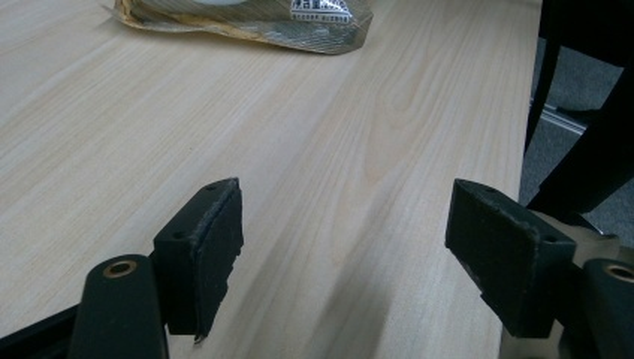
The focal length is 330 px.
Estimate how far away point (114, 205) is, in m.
0.129
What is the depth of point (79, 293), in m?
0.111
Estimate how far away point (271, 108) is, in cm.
16.7
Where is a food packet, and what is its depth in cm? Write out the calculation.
Position in the image: (322, 26)
Opposite edges: (136, 26), (368, 26)
Size in the image = 368 − 136 = 232 px
Physical size ≈ 13.1 cm
Distance from the camera = focal length × physical size / size in the image = 330 × 13.1 / 232 = 18.6 cm
